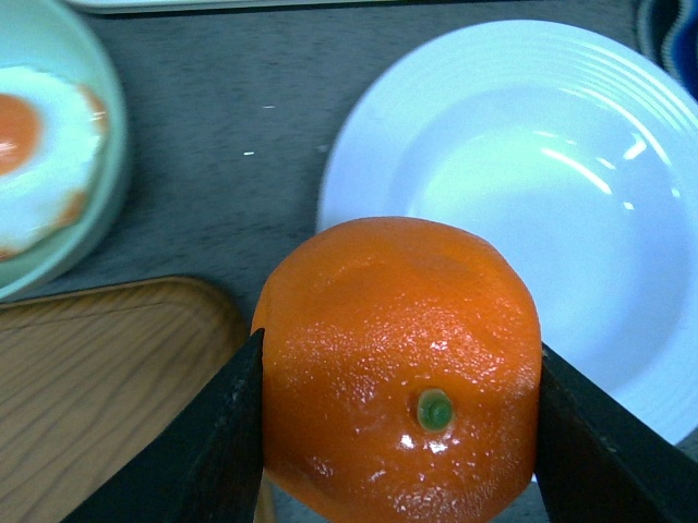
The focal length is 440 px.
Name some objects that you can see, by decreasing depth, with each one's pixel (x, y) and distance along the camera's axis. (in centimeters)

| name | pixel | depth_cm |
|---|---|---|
| white plate | [564, 148] | 23.6 |
| fried egg | [52, 129] | 19.2 |
| wooden tray | [88, 379] | 19.1 |
| light green bowl | [46, 35] | 18.1 |

